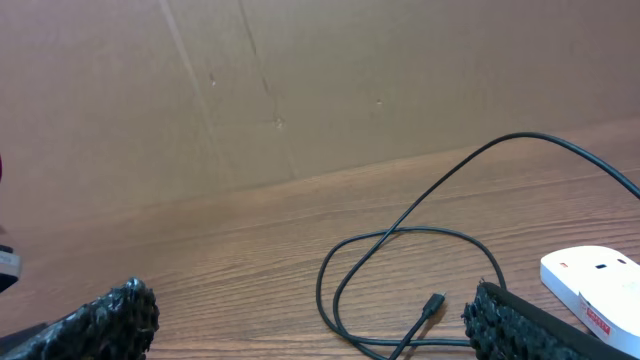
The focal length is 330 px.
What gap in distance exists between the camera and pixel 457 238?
1.239ft

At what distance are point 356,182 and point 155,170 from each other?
1.464ft

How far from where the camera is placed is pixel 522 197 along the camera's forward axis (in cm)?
41.2

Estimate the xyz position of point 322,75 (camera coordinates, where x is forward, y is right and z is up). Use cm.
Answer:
(58.2, 0.9, 18.5)

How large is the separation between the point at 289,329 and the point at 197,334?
0.11 meters

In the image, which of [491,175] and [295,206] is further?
[295,206]

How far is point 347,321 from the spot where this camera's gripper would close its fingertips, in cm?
24.5

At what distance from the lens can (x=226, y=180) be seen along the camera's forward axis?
69.6 cm

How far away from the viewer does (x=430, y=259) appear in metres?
0.36

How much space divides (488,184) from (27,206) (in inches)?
40.72

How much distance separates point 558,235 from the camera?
13.36 inches

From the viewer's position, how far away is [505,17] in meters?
0.51

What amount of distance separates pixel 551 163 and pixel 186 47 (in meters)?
0.63

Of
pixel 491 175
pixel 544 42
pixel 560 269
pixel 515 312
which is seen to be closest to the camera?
pixel 515 312

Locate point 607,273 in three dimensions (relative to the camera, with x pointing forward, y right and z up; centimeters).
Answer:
(25.5, 23.0, -7.5)

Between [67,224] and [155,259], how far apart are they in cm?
45.0

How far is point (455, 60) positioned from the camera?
0.54 m

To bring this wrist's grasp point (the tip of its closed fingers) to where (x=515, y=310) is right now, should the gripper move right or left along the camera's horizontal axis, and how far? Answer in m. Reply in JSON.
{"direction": "right", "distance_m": 0.047}

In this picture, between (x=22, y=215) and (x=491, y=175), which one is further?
(x=22, y=215)

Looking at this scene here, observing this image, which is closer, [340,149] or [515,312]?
[515,312]

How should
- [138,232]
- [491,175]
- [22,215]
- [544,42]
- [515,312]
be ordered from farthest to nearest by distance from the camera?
1. [22,215]
2. [138,232]
3. [544,42]
4. [491,175]
5. [515,312]

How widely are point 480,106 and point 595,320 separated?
0.42 metres

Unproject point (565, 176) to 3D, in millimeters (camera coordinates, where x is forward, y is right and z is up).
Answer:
(429, 331, 3)

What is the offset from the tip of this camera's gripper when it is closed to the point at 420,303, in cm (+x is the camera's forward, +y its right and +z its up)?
(21.6, 10.0, -8.5)

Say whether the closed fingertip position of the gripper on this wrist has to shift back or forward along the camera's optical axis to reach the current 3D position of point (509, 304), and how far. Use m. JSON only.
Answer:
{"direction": "back", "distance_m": 0.017}

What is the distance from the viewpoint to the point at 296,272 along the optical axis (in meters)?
0.40

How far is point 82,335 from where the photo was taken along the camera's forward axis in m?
0.07
